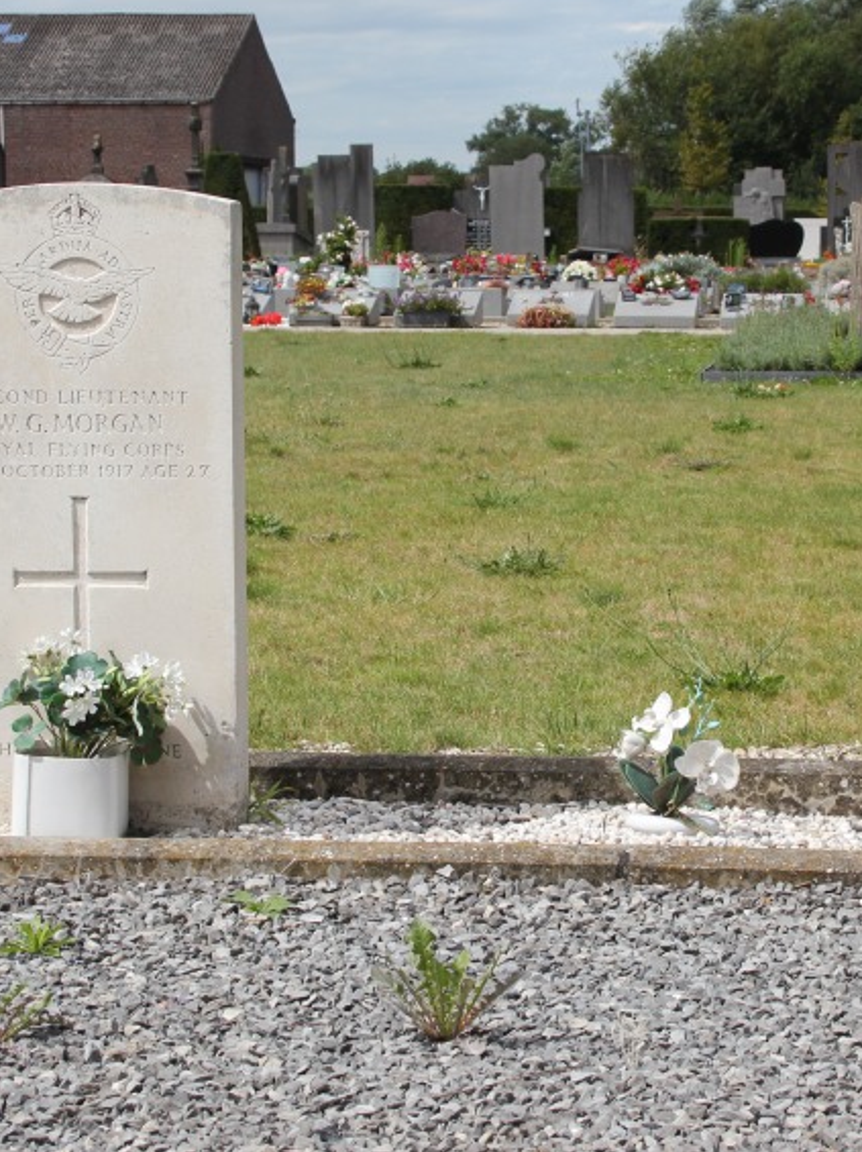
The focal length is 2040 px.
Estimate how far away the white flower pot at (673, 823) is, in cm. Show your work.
Edge pixels: (622, 822), (721, 825)
True size ≈ 24.3 cm
Apparent size = √((721 - 622)² + (825 - 822)²) = 99 px
Distance from the camera = focal length × true size / apparent size = 2040 × 24.3 / 99 = 500.7 cm
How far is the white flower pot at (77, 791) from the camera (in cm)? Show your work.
Edge pixels: (11, 796), (128, 796)
True size ≈ 27.9 cm
Apparent size = 128 - 11 = 117 px
Distance from the camera = focal length × true size / apparent size = 2040 × 27.9 / 117 = 486.5 cm
